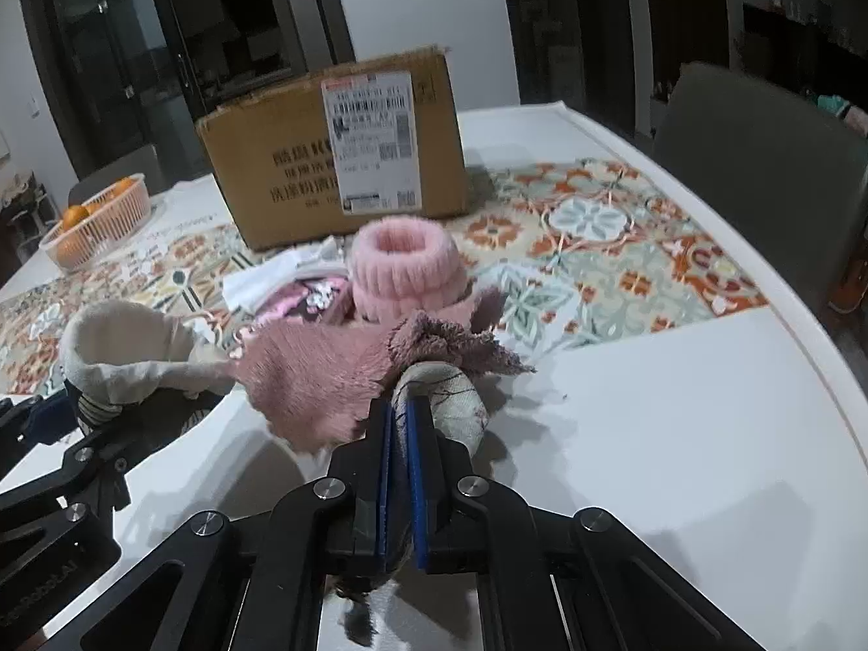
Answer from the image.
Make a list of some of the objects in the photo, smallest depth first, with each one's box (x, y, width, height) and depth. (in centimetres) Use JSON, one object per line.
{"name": "cardboard box", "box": [197, 48, 270, 201], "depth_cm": 32.4}
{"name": "white cloth", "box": [222, 236, 126, 78], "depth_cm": 33.7}
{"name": "orange fruit", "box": [56, 237, 26, 31], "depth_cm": 52.1}
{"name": "white plastic basket", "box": [40, 173, 110, 99], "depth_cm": 55.3}
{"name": "orange fruit", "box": [61, 204, 29, 27], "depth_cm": 56.2}
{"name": "gray chair", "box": [68, 143, 99, 61], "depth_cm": 77.8}

